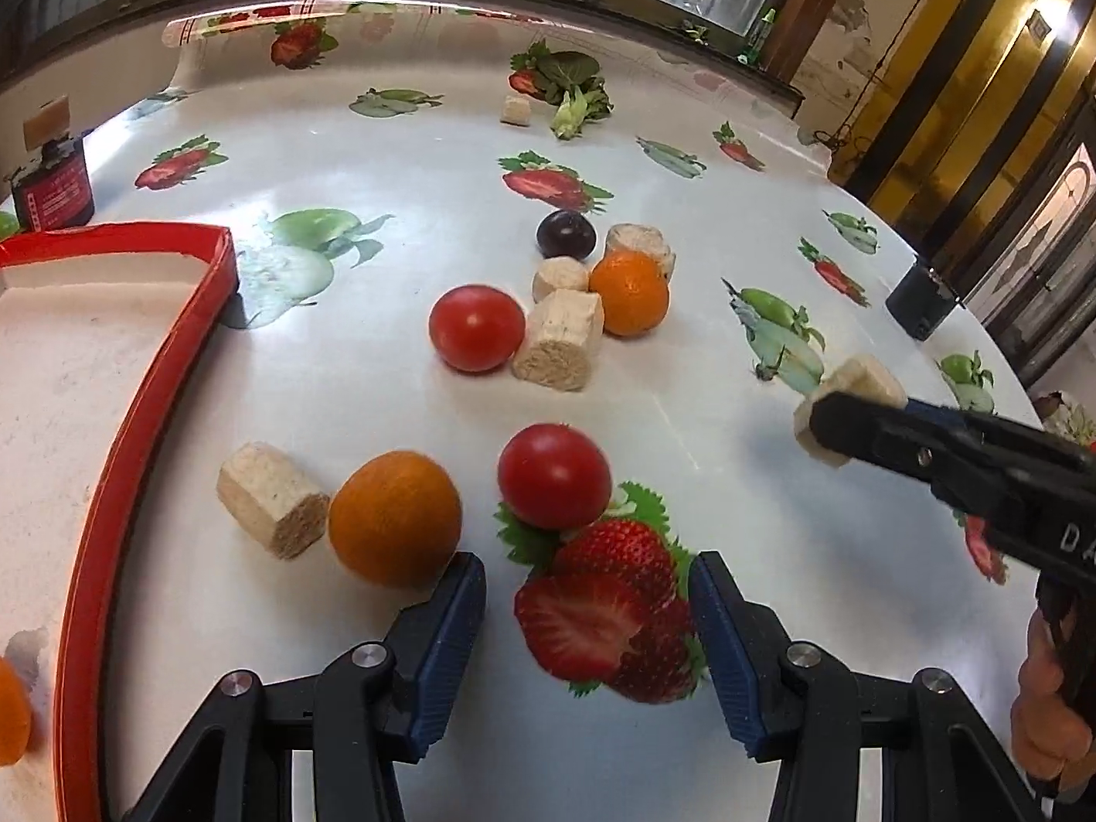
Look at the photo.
In a right-to-left scan of the image, is the black cup met after or before the midpoint?
before

From the camera's view, does putting your hand on the right side of the black cup and pushing move the black cup toward the dark plum?
yes

